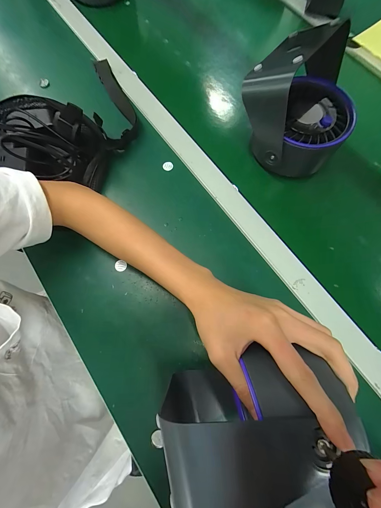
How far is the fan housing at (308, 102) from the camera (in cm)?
32.0
